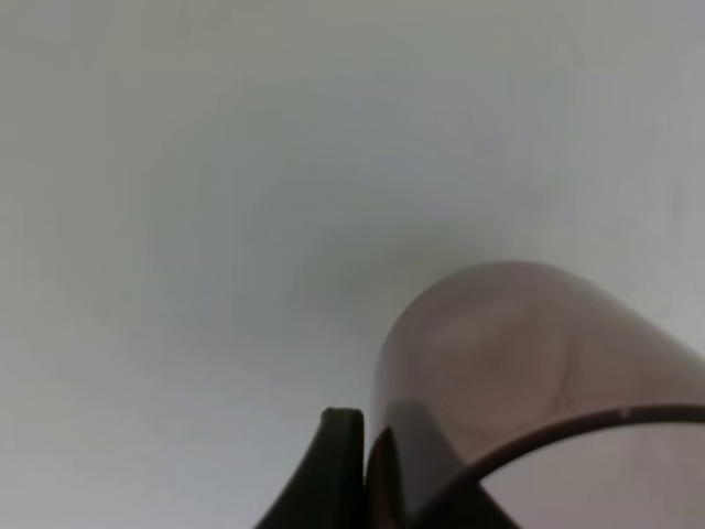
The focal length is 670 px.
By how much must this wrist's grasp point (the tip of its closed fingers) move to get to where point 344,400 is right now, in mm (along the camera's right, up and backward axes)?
(-8, -11, -85)

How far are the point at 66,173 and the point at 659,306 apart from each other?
0.183m

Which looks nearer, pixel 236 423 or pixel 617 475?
pixel 617 475

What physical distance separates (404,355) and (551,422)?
45mm

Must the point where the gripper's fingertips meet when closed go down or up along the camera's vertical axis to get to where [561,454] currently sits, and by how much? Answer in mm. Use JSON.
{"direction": "down", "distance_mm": 21}

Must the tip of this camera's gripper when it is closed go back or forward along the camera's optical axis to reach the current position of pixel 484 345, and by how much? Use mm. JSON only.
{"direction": "forward", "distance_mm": 70}

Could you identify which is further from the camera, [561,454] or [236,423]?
[236,423]

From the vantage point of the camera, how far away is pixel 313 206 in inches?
7.94

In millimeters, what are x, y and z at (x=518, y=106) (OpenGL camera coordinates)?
(47, 48, -200)

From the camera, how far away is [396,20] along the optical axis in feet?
0.642

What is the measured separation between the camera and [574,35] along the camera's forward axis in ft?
0.648

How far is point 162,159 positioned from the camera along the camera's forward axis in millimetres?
199

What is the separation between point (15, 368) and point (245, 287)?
74mm

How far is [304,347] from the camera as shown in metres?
0.206

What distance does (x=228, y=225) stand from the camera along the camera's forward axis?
0.202m

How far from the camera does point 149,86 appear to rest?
0.196m

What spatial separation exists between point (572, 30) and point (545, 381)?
0.336 feet

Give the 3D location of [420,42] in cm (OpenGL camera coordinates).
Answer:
(1.8, 6.6, -19.7)

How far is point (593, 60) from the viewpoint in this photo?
199 millimetres

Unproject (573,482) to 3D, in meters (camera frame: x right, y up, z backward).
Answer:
(0.059, -0.059, -0.186)

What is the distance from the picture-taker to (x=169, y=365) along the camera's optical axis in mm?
206

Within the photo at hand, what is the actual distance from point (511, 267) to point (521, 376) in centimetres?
3.4

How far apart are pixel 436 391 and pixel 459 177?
0.064 meters

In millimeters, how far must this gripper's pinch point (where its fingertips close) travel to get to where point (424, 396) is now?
67
